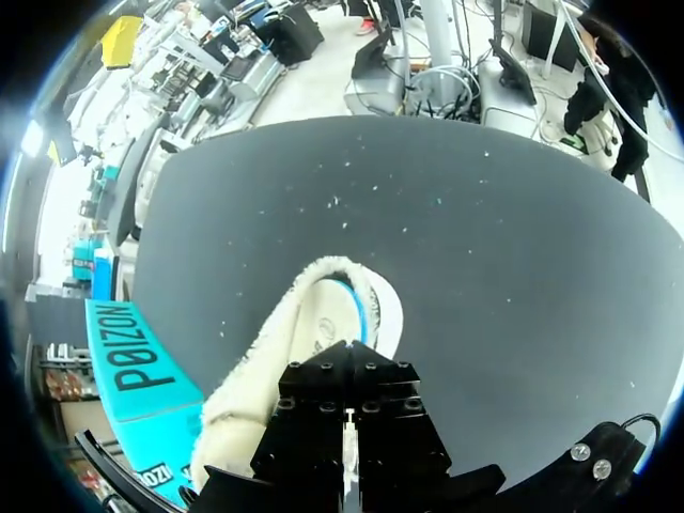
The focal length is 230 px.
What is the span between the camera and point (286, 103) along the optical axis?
128.3 cm

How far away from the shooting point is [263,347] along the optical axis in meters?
0.132

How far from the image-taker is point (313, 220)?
7.67 inches

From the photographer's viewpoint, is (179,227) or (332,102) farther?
(332,102)

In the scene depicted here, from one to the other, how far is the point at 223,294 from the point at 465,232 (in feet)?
0.816

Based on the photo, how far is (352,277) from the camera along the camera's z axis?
5.22 inches

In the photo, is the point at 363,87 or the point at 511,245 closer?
the point at 511,245

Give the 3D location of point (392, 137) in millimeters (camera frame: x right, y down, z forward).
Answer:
(37, -116, 179)

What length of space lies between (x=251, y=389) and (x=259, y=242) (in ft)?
0.481

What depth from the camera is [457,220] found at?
15.3cm

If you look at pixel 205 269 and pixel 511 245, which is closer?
pixel 511 245

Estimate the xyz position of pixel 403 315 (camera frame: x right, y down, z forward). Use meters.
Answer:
(0.037, 0.037, 0.159)

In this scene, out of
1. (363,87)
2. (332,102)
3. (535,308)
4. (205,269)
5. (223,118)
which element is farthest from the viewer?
(223,118)

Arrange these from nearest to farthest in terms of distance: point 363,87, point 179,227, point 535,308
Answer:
point 535,308, point 179,227, point 363,87

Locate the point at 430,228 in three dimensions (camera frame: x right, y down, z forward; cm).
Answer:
(5.8, -2.7, 16.0)

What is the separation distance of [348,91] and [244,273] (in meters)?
0.889

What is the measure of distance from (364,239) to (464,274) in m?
0.080

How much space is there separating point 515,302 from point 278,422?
0.162m

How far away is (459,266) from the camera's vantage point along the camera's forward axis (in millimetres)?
150

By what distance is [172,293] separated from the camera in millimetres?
277

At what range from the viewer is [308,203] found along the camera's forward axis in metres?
0.200

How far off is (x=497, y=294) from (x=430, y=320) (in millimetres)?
54

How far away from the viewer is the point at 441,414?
13.8cm
